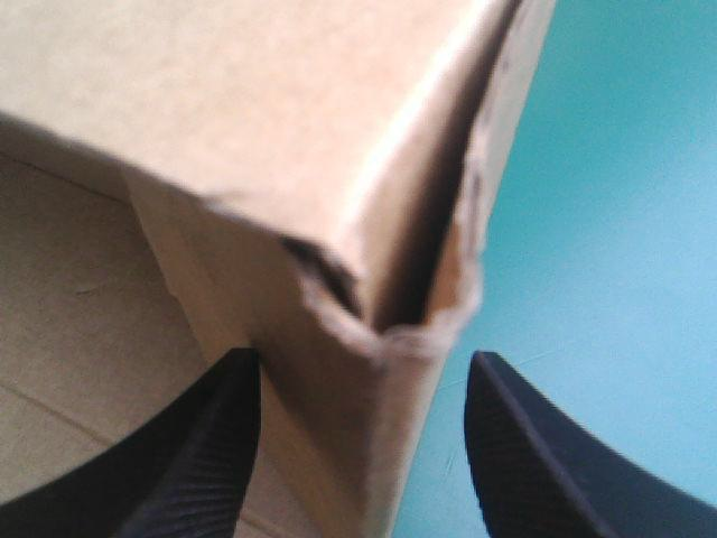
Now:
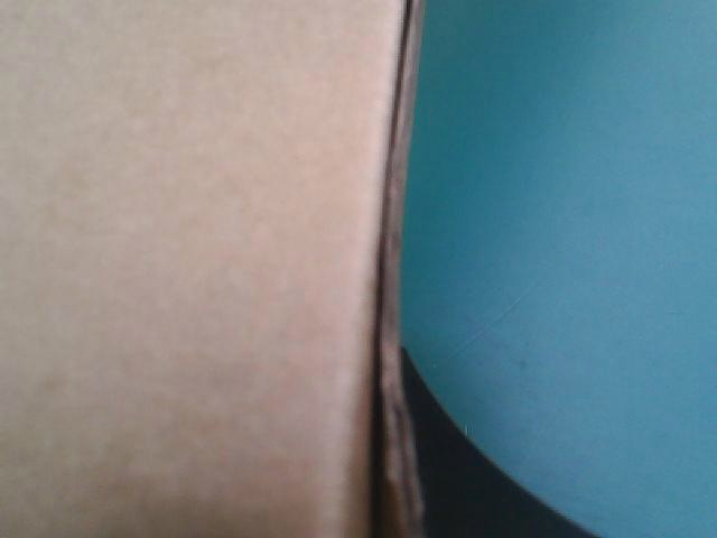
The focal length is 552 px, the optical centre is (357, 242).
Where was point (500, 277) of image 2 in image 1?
[530, 330]
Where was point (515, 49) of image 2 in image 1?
[615, 137]
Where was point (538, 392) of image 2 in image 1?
hidden
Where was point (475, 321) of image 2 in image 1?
hidden
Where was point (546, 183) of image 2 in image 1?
[602, 264]
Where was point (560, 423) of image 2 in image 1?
hidden
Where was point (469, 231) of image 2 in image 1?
[516, 278]
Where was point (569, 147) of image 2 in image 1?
[635, 241]
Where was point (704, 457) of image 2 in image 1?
out of view
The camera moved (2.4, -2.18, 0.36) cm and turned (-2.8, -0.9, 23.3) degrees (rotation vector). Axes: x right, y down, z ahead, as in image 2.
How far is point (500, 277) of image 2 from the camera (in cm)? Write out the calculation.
In image 1: (530, 330)
Lens distortion: small
Without the rotation = (530, 330) rotated by (2.8, 0.9, -23.3) degrees = (554, 226)
Parallax in x = 554 - 500 = 54 px
Pixels from centre = 554 - 357 = 197 px
Depth = (focal length * move right - pixels from centre * move ahead) / parallax = (552 * 2.4 - 197 * 0.36) / 54 = (1324.8 - 70.92) / 54 = 1253.88 / 54 = 23.2 cm
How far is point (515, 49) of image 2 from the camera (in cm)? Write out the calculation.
In image 1: (615, 137)
Lens distortion: small
Without the rotation = (615, 137) rotated by (2.8, 0.9, -23.3) degrees = (560, 11)
Parallax in x = 560 - 515 = 45 px
Pixels from centre = 560 - 357 = 203 px
Depth = (focal length * move right - pixels from centre * move ahead) / parallax = (552 * 2.4 - 203 * 0.36) / 45 = (1324.8 - 73.08) / 45 = 1251.72 / 45 = 27.8 cm
